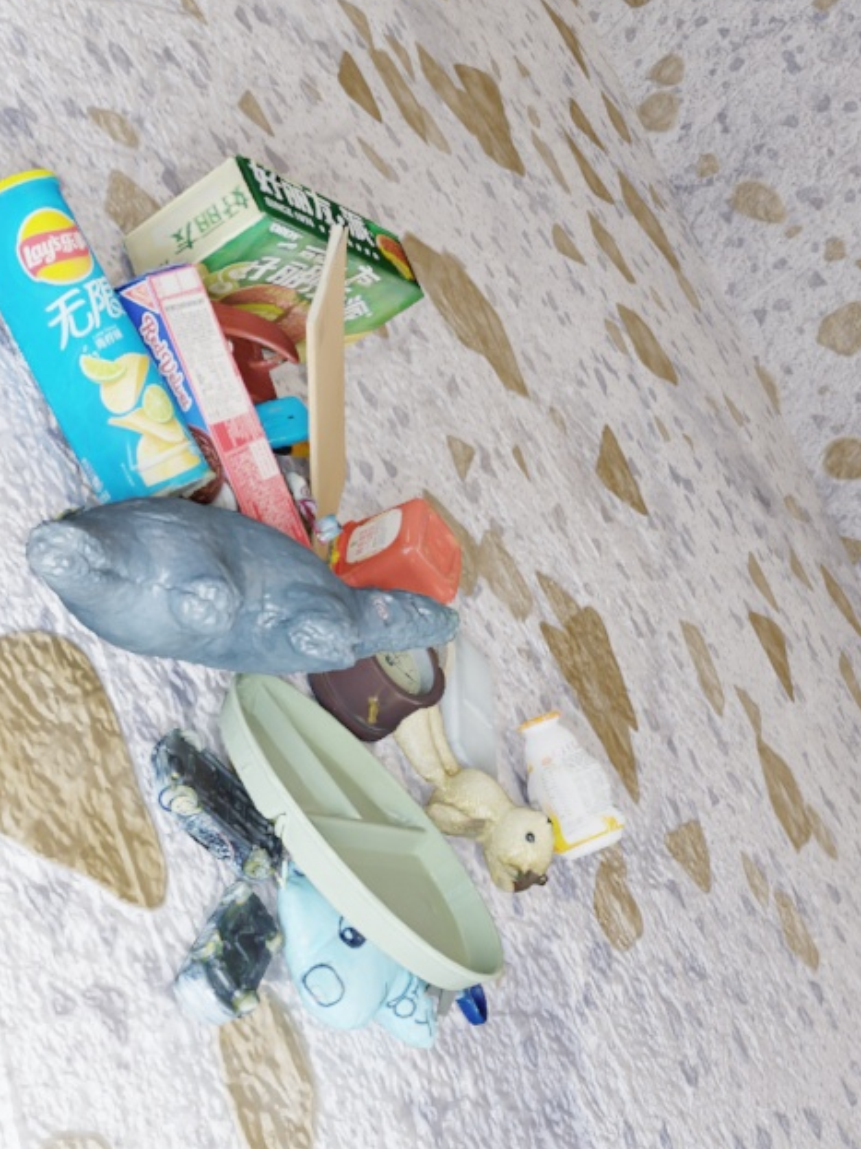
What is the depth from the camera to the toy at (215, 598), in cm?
94.4
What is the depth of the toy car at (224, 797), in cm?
92.6
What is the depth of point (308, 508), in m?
1.06
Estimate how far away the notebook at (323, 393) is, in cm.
118.8
